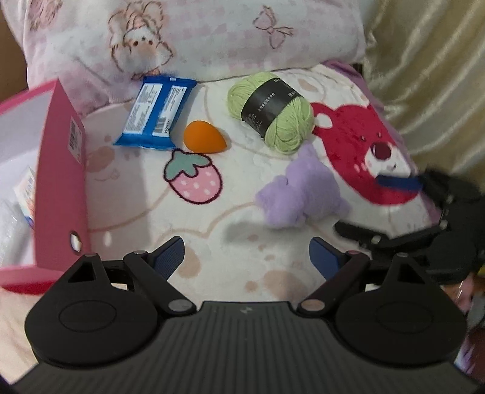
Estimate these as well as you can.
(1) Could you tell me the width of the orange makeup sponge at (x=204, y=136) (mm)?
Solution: 50 mm.
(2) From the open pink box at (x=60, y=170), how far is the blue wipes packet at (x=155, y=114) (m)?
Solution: 0.142 m.
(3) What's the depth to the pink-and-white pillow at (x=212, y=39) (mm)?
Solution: 285 mm.
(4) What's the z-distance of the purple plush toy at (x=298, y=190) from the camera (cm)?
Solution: 25.2 cm.
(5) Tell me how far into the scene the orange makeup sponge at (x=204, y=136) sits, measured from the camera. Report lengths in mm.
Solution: 263 mm.
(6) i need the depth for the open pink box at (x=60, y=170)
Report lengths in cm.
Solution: 17.3 cm.
